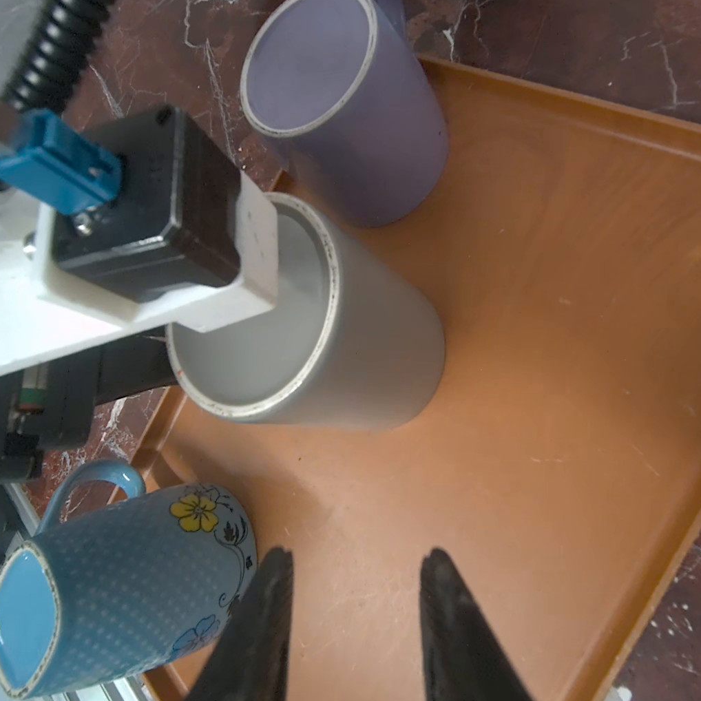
If a loop walks image rows from top to bottom, which of the blue flowered mug at [121, 595] or the grey mug at [350, 330] does it hit first? Format: JSON
Answer:
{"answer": "the grey mug"}
Before grasping, the arm should get the blue flowered mug at [121, 595] into the image centre. Should the camera yaw right or left? Format: JSON
Answer:
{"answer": "left"}
Dragging the mouse pointer from the purple mug at [350, 123] to the blue flowered mug at [121, 595] in this image, which way would it move, left or right? Format: JSON
Answer:
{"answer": "left"}
